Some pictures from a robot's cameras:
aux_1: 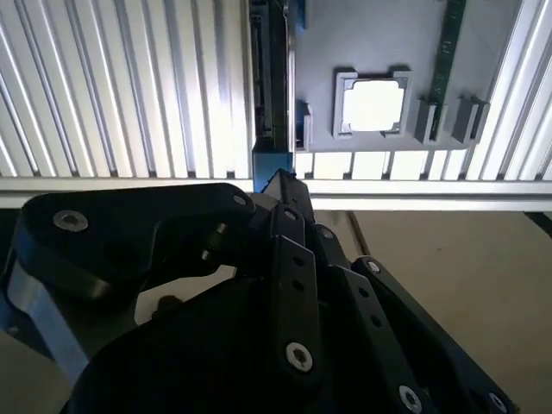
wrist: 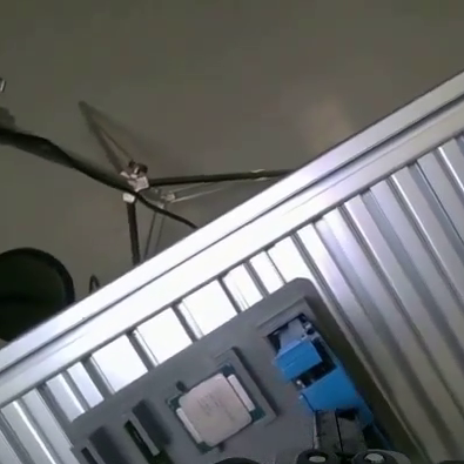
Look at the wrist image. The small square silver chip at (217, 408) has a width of 5.0 centimeters.
